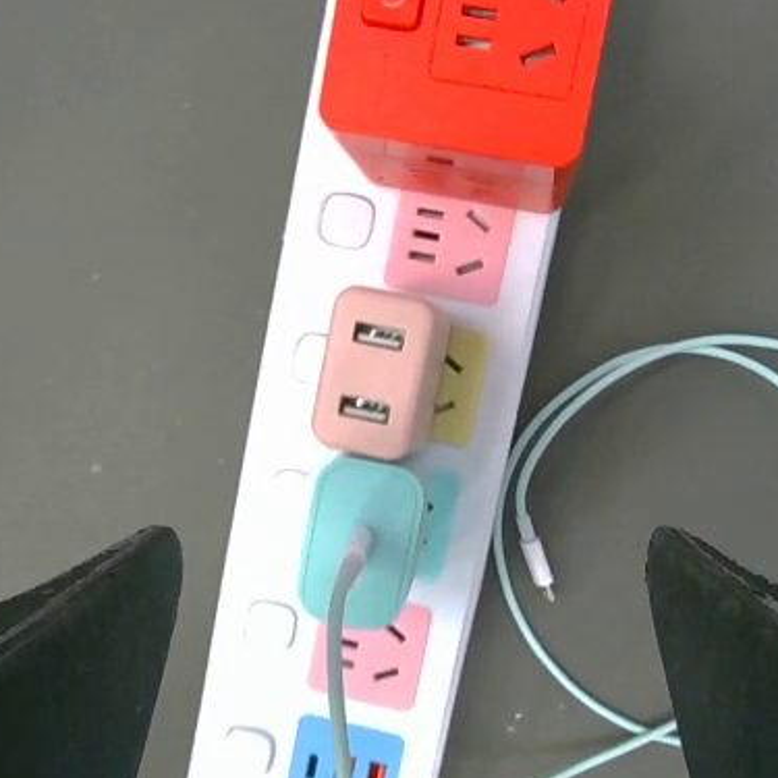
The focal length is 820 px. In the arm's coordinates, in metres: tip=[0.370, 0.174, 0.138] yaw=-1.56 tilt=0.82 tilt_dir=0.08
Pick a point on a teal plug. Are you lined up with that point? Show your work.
Teal plug: at (376, 496)
Where the gripper would land if it went straight down: (431, 500)
Offset right in the picture ≈ -0.013 m
Offset up in the picture ≈ 0.001 m
Picture right, in the arm's axes = (cos(yaw), sin(yaw)) = (cos(-1.56), sin(-1.56)) = (0.011, -1.000)
Picture up, in the arm's axes = (-sin(yaw), cos(yaw)) = (1.000, 0.011)
Move = offset right · picture right + offset up · picture up = -0.013 · (0.011, -1.000) + 0.001 · (1.000, 0.011) = (0.001, 0.013) m
Target = tip + move = (0.370, 0.174) + (0.001, 0.013) = (0.371, 0.187) m
Length of the move = √(0.001² + 0.013²) = 0.013 m
Lined up (within 0.02 m)? 0.013 < 0.02, so yes
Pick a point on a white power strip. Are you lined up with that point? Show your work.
White power strip: at (256, 758)
Where the gripper would land if it went straight down: (431, 500)
Offset right in the picture ≈ -0.057 m
Offset up in the picture ≈ -0.088 m
Picture right, in the arm's axes = (cos(yaw), sin(yaw)) = (cos(-1.56), sin(-1.56)) = (0.011, -1.000)
Picture up, in the arm's axes = (-sin(yaw), cos(yaw)) = (1.000, 0.011)
Move = offset right · picture right + offset up · picture up = -0.057 · (0.011, -1.000) + (-0.088) · (1.000, 0.011) = (-0.089, 0.056) m
Target = tip + move = (0.370, 0.174) + (-0.089, 0.056) = (0.281, 0.230) m
Length of the move = √((-0.089)² + 0.056²) = 0.105 m
Lined up (within 0.02 m)? 0.105 ≥ 0.02, so no
